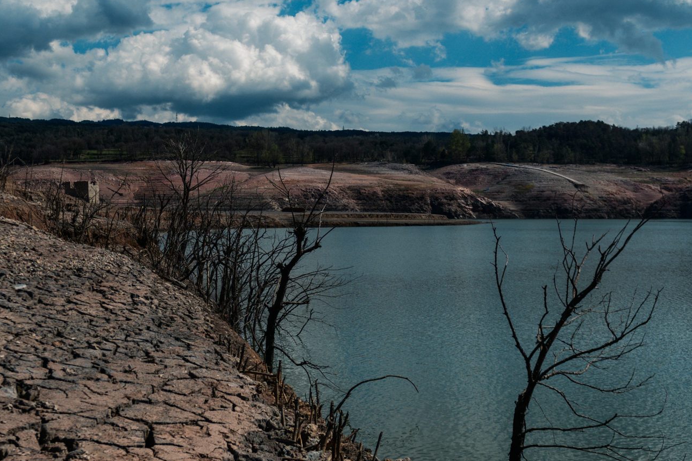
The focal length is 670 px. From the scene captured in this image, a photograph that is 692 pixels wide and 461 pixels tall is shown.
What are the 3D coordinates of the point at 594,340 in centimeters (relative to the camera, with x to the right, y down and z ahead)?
(530, 243, 1618)

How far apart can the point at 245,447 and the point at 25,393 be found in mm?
1683

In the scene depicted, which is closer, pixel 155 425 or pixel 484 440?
pixel 155 425

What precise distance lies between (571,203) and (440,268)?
176ft

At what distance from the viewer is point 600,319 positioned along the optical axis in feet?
60.8

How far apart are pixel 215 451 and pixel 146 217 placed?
1008cm

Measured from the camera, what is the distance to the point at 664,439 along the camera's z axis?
37.8ft

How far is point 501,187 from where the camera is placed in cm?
8179

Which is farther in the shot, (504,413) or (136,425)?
(504,413)

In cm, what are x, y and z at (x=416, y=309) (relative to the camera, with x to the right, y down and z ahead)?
(186, 225, 1974)

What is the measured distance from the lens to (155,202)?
15020mm

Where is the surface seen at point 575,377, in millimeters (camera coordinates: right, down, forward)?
(4087, 2728, 13476)

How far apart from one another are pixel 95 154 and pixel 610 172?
6220 cm

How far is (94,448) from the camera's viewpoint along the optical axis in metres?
4.14

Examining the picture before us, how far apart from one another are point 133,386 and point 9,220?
644 cm

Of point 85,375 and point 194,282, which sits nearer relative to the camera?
point 85,375

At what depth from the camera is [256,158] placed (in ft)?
211

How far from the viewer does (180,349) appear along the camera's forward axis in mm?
6716

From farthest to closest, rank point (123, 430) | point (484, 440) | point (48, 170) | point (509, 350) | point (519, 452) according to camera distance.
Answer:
point (48, 170) > point (509, 350) > point (484, 440) > point (519, 452) > point (123, 430)

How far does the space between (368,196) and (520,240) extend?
1126 inches

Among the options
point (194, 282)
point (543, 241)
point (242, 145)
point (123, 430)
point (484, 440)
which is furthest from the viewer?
point (242, 145)

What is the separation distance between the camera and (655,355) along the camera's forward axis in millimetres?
15986

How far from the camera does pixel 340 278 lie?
79.4 ft
